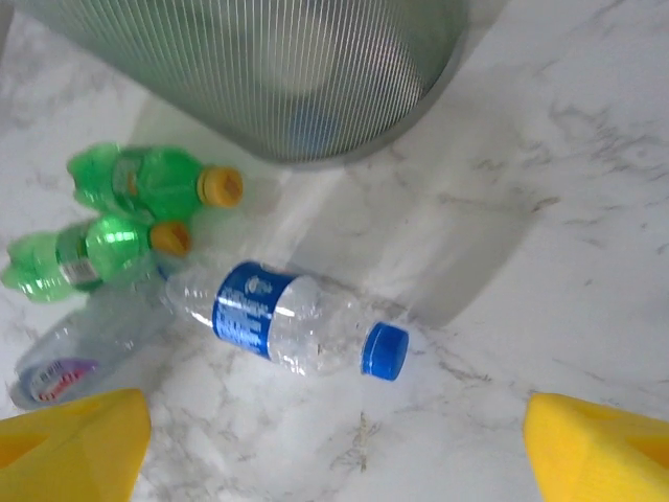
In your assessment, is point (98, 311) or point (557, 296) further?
point (98, 311)

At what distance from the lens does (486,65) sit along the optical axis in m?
0.271

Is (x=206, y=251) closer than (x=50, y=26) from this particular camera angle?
No

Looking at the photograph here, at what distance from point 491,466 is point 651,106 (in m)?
0.216

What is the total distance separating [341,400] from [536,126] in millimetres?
209

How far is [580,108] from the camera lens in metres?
0.241

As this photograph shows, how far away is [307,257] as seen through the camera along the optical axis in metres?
0.296

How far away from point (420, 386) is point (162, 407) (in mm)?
205

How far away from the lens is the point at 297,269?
0.976 ft

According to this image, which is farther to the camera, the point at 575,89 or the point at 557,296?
the point at 575,89

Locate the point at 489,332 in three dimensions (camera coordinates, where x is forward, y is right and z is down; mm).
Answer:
(235, 89, 44)

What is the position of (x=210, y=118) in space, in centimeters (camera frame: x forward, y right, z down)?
(25.3, -7.6, -8.4)

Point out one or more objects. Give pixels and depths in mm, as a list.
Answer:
- blue-labelled bottle (280, 318): 231 mm

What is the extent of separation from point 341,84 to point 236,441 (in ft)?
0.797

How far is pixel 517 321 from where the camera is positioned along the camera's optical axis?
0.753 ft

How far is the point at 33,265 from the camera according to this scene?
0.335 meters

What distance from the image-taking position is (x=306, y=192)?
1.012 ft

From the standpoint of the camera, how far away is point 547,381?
0.217 metres
